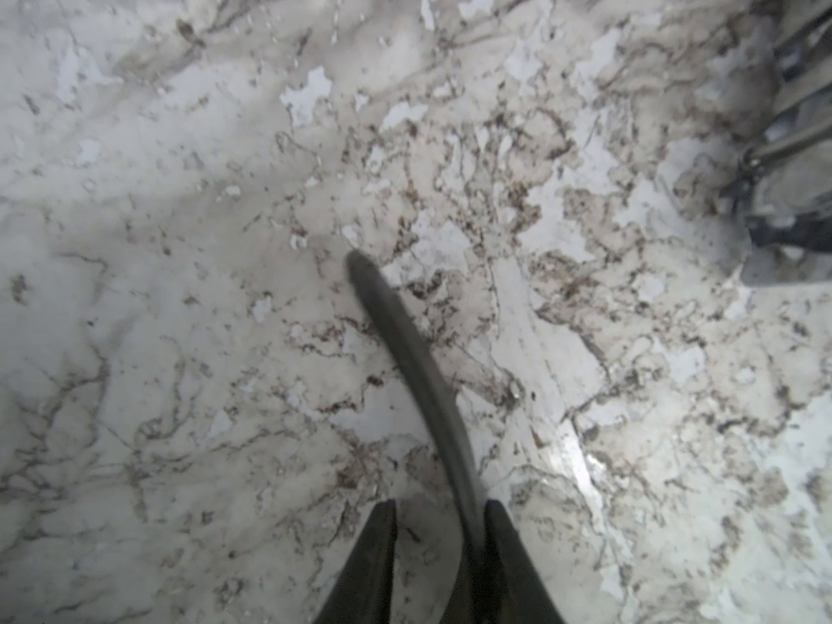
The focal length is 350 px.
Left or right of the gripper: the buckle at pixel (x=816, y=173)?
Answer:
Right for the buckle at pixel (x=816, y=173).
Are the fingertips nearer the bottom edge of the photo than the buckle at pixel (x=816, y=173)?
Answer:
Yes.
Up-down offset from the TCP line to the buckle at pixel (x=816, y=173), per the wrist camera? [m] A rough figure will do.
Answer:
Nudge it 0.08 meters up.
